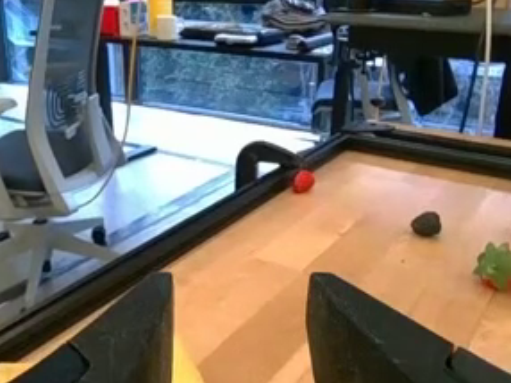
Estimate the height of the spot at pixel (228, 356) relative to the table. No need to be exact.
Approx. 0 centimetres.
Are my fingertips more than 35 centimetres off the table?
No.
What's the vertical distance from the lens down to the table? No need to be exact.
Approx. 26 centimetres.
